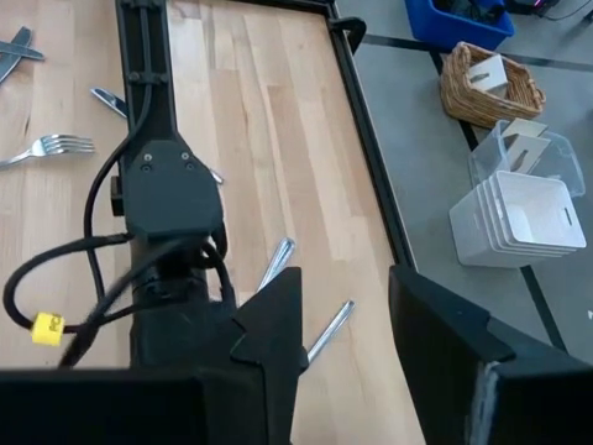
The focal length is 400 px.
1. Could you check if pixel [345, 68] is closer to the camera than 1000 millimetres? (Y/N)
Y
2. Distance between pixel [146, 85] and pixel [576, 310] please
2101 millimetres
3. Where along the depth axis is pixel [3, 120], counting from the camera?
504 millimetres
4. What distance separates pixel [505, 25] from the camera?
2295 millimetres
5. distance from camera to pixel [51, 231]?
470 millimetres
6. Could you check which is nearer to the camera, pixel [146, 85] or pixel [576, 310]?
pixel [146, 85]
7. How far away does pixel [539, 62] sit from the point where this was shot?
2596 millimetres
